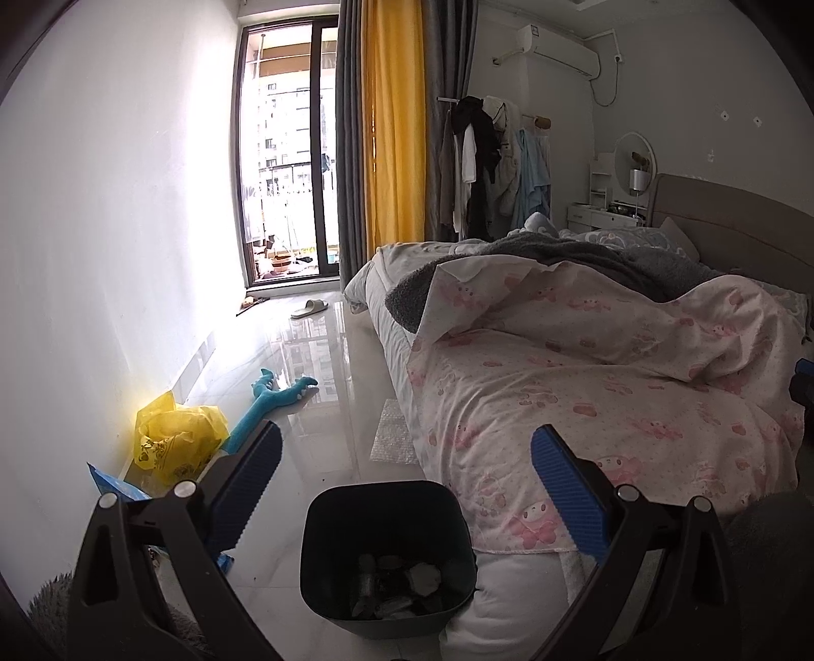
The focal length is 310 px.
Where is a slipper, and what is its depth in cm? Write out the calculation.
Position in the image: (309, 308)
Endpoints: (290, 314), (325, 301)
Apparent span = √((325 - 290)² + (314 - 301)²) = 37 px
Physical span ≈ 23.0 cm
Depth = focal length × physical span / apparent span = 310 × 23.0 / 37 = 192.7 cm
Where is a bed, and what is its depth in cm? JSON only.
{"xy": [585, 366], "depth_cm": 40.3}
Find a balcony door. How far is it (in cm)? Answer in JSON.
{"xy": [290, 178], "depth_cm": 213.7}
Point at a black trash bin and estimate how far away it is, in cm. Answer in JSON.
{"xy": [387, 549], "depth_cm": 51.4}
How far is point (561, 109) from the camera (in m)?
1.891
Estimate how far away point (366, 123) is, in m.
1.628
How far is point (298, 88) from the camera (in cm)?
173.9
